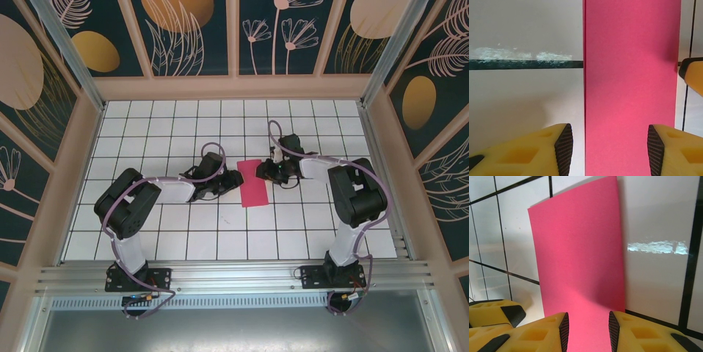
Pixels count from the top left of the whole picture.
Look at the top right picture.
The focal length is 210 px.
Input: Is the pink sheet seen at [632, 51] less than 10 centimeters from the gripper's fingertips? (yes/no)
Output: yes
